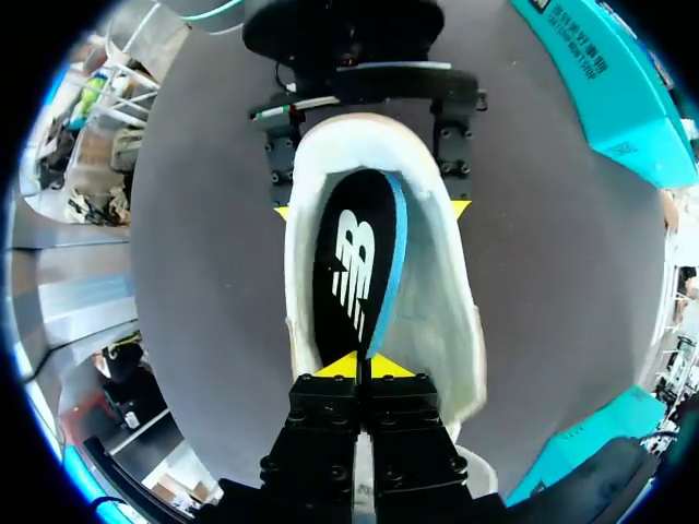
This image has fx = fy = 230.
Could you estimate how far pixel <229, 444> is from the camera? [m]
0.230 meters
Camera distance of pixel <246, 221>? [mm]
190 millimeters
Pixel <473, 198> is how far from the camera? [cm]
17.1 centimeters
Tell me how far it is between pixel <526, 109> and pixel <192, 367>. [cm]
49.8 centimeters
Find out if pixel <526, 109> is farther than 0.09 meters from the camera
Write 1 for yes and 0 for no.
1
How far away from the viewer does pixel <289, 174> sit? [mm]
126 millimeters
